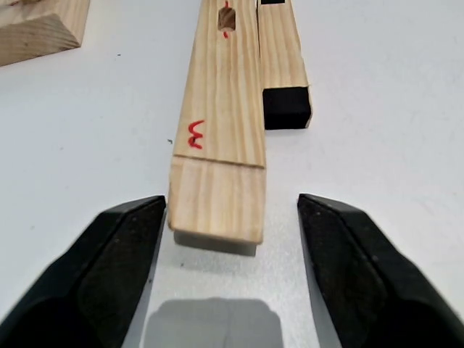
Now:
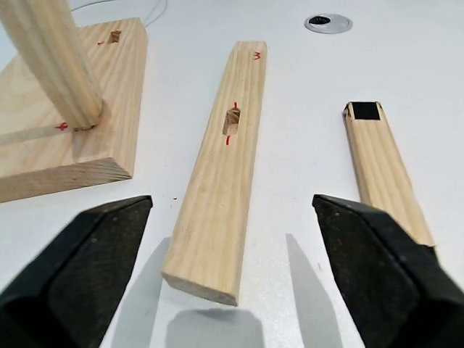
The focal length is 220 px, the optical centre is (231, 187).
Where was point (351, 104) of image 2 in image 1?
out of view
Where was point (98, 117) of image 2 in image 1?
out of view
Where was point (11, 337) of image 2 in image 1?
on the gripper
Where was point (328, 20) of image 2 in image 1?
out of view
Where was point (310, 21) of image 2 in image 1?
out of view
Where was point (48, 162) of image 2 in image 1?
out of view
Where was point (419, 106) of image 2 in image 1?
out of view
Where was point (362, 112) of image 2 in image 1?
out of view
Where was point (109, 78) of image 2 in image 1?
out of view
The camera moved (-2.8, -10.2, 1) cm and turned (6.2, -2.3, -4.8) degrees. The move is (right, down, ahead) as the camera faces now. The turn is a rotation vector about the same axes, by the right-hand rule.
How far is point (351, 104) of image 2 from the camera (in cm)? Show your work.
In image 1: out of view, so can't triangulate
Depth ≈ 17.2 cm
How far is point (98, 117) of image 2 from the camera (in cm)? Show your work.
In image 1: out of view, so can't triangulate
Depth ≈ 16.4 cm
